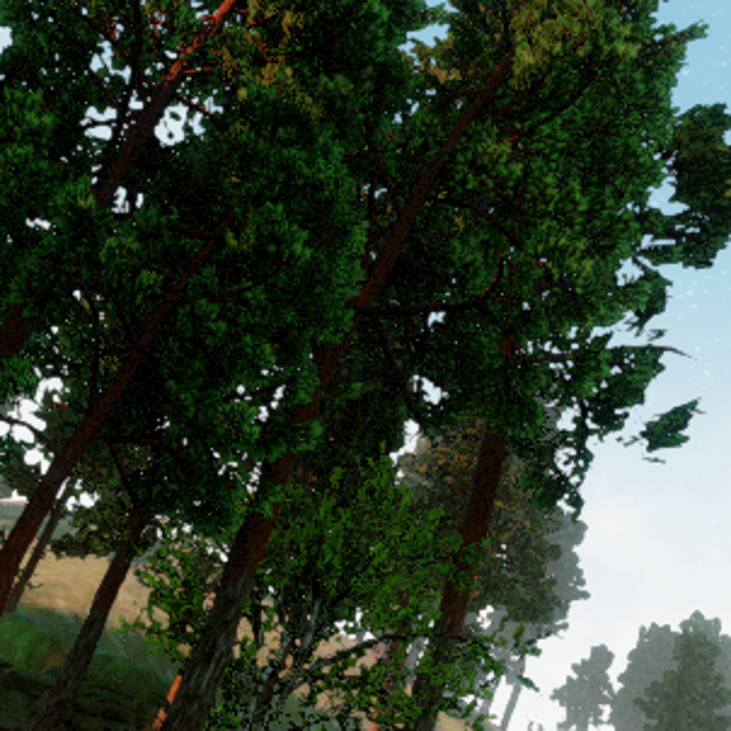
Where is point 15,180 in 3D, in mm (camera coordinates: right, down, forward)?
(-6512, -3440, 13815)

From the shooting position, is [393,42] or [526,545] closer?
[393,42]

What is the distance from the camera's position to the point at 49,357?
61.9ft

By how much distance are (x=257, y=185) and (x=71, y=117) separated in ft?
30.3

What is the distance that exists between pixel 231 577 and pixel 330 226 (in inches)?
354

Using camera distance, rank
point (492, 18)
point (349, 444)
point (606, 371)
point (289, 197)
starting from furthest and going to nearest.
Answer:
point (492, 18), point (349, 444), point (606, 371), point (289, 197)

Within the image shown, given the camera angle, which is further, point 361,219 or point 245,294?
point 361,219

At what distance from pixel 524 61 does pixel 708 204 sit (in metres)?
13.5

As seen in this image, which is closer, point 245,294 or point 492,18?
point 245,294

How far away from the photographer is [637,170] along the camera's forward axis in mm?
29372

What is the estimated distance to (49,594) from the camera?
59.3m

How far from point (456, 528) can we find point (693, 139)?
35.9 meters

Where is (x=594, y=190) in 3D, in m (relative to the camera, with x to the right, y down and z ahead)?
(7.27, -5.68, 28.93)

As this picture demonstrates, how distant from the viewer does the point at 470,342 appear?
29.5 meters

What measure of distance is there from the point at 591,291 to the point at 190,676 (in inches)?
672

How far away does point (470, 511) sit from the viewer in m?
34.3

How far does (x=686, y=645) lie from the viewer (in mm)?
81946

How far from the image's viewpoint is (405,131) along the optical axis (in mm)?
29977

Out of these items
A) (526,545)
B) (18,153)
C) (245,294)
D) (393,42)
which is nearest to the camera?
(18,153)

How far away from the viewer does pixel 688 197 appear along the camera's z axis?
116 feet

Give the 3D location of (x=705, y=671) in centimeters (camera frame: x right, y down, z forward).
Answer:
(3176, 2991, 7991)

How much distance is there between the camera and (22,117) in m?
17.0

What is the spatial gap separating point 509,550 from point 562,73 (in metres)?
51.1
